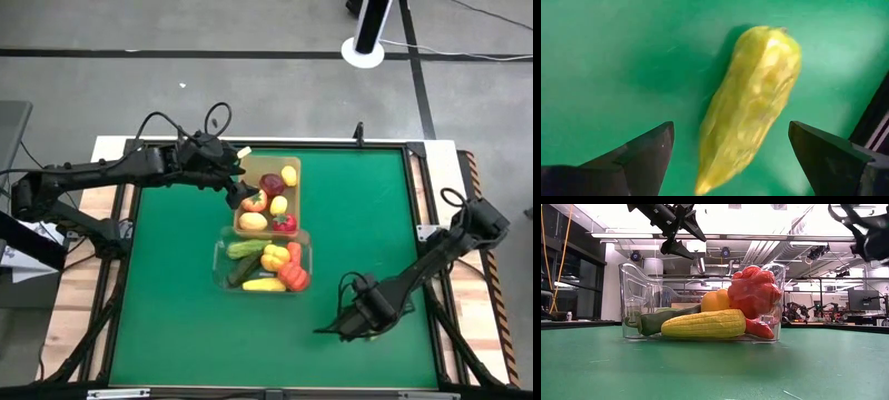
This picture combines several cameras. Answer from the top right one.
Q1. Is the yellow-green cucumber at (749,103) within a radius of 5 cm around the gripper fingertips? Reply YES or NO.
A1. YES

